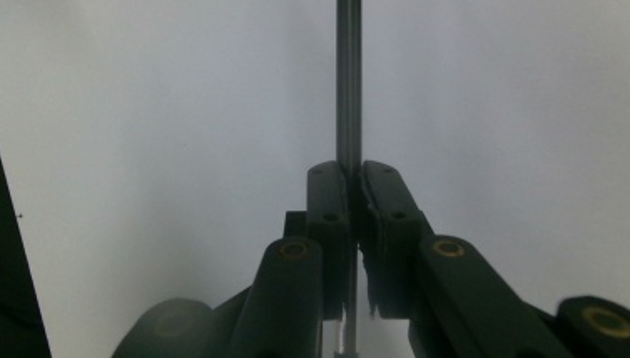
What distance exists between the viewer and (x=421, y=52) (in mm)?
173

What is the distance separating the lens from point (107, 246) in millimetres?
176

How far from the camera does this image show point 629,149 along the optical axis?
0.155 metres

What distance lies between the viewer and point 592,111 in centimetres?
15.9

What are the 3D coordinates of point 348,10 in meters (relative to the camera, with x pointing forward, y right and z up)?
(0.087, 0.008, 0.041)

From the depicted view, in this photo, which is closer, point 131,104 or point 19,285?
point 131,104

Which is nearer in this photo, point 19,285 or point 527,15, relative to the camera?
point 527,15

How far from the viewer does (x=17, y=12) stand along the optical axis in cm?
20.4

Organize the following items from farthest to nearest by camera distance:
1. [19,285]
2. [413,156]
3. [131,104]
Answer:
1. [19,285]
2. [131,104]
3. [413,156]

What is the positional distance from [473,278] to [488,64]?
5.48 inches

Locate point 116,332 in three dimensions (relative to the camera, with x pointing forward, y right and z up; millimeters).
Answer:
(170, -92, -71)

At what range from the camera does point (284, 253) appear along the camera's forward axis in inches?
2.77

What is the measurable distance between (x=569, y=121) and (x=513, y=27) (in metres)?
0.051

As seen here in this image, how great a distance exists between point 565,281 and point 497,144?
2.50 inches

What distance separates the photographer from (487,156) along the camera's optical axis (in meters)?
0.162

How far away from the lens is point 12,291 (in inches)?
11.45

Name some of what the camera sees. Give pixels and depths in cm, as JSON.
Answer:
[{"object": "rod", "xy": [348, 71], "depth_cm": 8.7}]

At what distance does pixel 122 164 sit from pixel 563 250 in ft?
0.679
